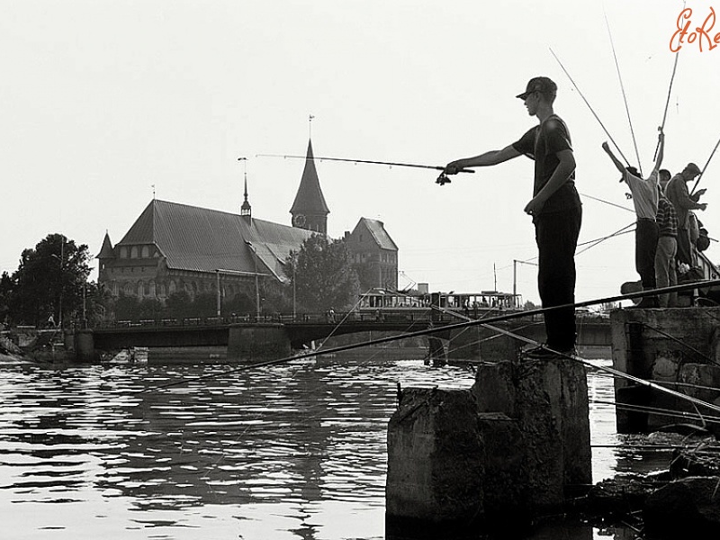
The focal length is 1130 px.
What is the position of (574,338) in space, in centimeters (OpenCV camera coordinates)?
(125, 40, 653)

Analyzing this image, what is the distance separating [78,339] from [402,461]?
72.7 m

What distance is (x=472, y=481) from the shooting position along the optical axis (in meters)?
5.53

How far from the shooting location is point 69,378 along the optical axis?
122 ft

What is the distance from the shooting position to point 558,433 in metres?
6.14

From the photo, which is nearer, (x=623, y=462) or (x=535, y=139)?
(x=535, y=139)

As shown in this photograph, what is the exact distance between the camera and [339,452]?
9.85 m

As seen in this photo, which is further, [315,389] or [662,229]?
[315,389]

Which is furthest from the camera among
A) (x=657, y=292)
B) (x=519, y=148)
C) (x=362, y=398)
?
(x=362, y=398)

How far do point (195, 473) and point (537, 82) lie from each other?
3853 mm

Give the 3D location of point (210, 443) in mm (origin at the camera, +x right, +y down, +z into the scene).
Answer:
(-1461, 1690, 11017)

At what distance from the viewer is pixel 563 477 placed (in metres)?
6.27

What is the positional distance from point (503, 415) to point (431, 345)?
4768 centimetres

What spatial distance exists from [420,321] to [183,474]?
178ft

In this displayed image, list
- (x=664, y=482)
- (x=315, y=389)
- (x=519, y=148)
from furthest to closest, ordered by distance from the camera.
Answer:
(x=315, y=389), (x=519, y=148), (x=664, y=482)

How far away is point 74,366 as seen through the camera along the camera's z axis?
195 feet

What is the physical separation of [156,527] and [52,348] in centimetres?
7372

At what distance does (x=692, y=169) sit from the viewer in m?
12.4

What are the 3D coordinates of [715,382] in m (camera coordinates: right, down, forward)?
(3.09, 0.97, 9.76)

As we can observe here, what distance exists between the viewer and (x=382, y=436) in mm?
11537

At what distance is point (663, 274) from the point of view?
450 inches

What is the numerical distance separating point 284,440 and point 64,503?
4.31 meters

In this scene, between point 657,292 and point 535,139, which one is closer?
point 657,292
